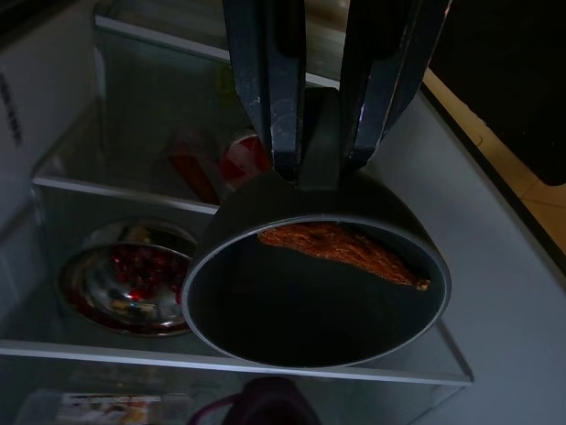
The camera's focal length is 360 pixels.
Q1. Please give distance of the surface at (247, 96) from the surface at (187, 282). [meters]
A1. 0.066 meters

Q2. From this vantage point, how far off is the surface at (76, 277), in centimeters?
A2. 37.2 centimeters

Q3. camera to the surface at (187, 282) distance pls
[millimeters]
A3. 115 millimeters

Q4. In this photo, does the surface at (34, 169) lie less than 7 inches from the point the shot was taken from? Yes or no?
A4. no

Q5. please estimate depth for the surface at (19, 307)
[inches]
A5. 14.5 inches

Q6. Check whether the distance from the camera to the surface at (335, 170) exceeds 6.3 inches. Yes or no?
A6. no

